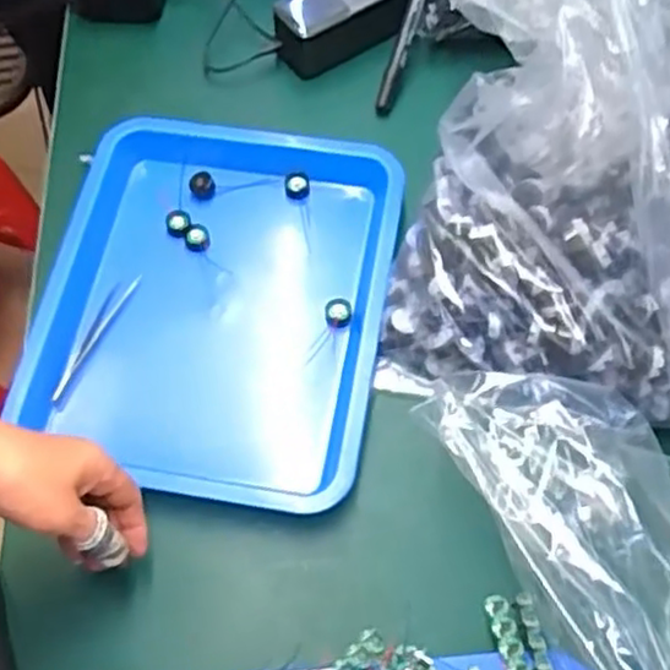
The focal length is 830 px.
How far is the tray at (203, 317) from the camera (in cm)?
66.3
